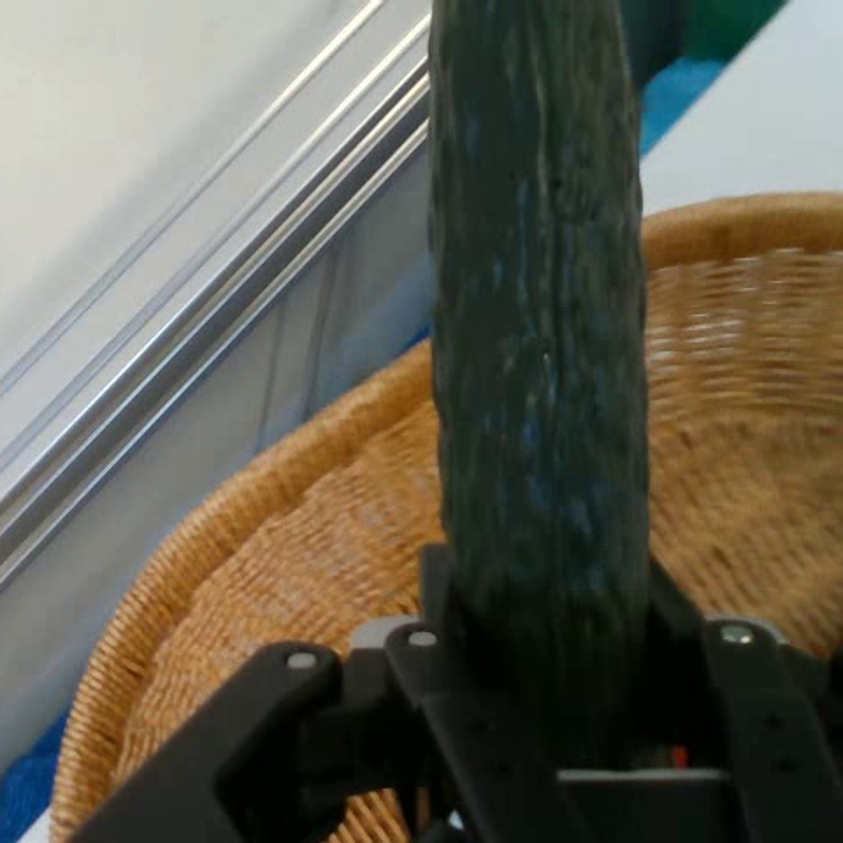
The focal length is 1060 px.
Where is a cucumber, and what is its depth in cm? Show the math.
Location: (541, 394)
Opposite edges: (433, 384), (646, 379)
Span in the image = sqrt((646 - 433)^2 + (384 - 379)^2) = 213 px
True span: about 2.8 cm
Depth = focal length * true span / span in the image = 1060 * 2.8 / 213 = 13.9 cm
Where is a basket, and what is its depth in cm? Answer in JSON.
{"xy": [775, 290], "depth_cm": 34.6}
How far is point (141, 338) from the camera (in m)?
0.507
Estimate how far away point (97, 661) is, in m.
0.343
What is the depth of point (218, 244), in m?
0.518
